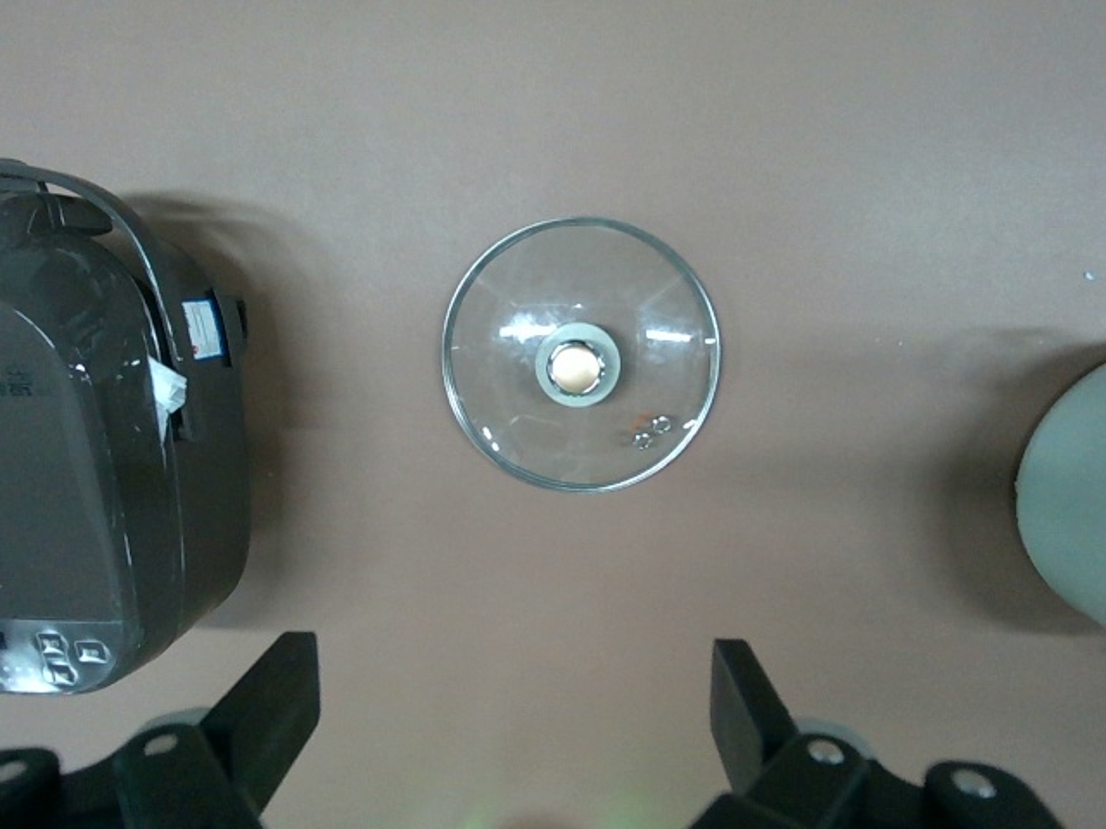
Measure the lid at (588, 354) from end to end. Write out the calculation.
True size ≈ 24.1 cm
Edge pixels: (443, 354), (719, 354)
Size in the image = 719 - 443 = 276 px
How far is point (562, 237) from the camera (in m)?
0.566
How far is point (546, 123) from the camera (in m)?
0.549
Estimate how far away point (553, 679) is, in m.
0.653
